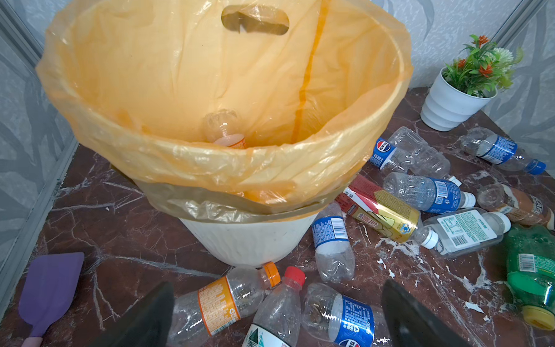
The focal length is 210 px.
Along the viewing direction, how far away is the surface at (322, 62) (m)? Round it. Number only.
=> 0.27
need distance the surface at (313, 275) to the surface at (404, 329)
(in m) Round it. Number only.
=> 0.30
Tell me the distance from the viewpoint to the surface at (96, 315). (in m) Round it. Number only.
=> 0.30
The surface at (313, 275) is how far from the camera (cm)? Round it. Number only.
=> 36
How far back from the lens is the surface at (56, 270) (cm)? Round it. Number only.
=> 31
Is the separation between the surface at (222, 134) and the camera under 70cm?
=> Yes.
